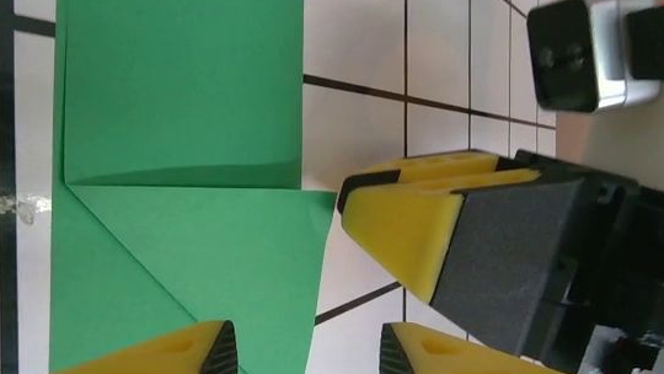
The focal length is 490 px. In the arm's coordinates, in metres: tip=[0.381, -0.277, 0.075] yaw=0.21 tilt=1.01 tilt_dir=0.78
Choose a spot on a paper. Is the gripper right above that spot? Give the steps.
Paper: pixel (185, 224)
Spot straight below the gripper: (118, 294)
Offset right in the image ≈ 0.022 m
Offset up in the image ≈ 0.017 m
Image right, in the arm's axes = (cos(yaw), sin(yaw)) = (cos(0.21), sin(0.21)) = (0.978, 0.208)
Image up, in the arm's axes = (-sin(yaw), cos(yaw)) = (-0.208, 0.978)
Move = offset right × image right + offset up × image up = 0.022 × (0.978, 0.208) + 0.017 × (-0.208, 0.978) = (0.018, 0.021) m
Target = tip + move = (0.381, -0.277) + (0.018, 0.021) = (0.399, -0.256) m
Length of the move = √(0.018² + 0.021²) = 0.028 m
Lined up (within 0.02 m)? 0.028 ≥ 0.02, so no
